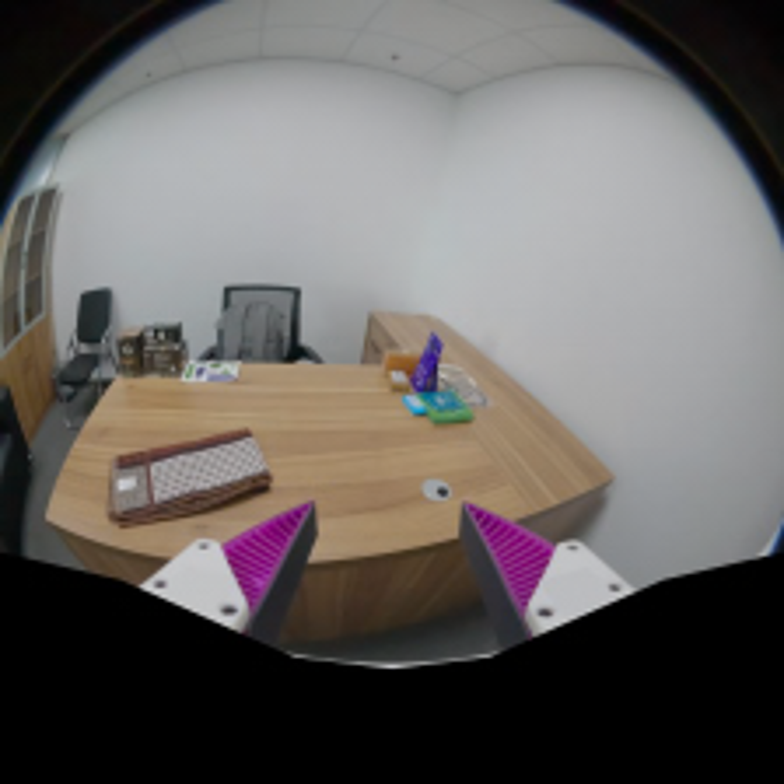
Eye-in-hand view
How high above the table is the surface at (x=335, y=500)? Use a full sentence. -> Relative to the table, the height of the surface at (x=335, y=500) is 0.0 cm.
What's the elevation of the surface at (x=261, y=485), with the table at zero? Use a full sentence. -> Measured up from the table, the surface at (x=261, y=485) is at 1.8 cm.
